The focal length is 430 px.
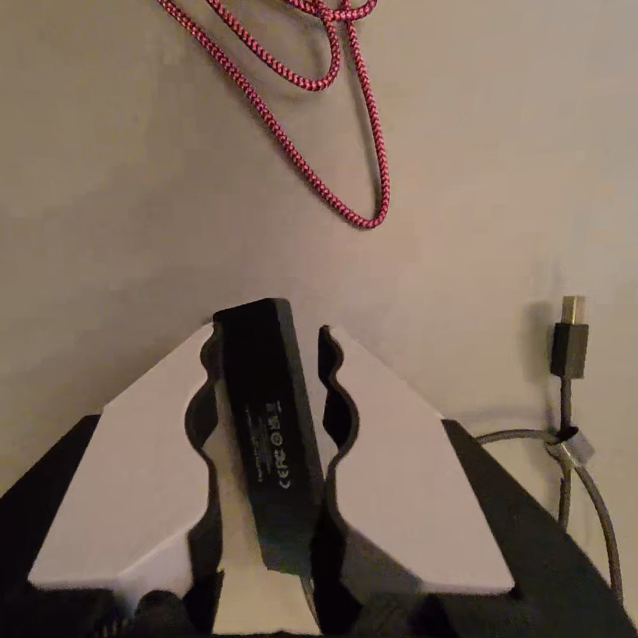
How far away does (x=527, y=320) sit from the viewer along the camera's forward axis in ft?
0.712

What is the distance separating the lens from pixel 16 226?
15.9 centimetres

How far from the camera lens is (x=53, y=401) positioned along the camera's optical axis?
0.157 meters

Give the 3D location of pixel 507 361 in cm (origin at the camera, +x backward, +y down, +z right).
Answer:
(-21.2, 2.3, 8.5)

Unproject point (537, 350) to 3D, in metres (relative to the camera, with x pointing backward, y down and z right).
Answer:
(-0.217, 0.018, 0.100)

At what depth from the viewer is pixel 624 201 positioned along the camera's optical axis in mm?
236

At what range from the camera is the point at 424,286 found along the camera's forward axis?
0.669 feet

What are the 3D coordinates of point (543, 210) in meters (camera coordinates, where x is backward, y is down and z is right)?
(-0.223, -0.047, 0.101)

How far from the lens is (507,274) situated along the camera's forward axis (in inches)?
8.50

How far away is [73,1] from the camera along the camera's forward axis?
0.564 ft

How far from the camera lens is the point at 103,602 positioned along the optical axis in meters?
0.053

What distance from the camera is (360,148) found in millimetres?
201
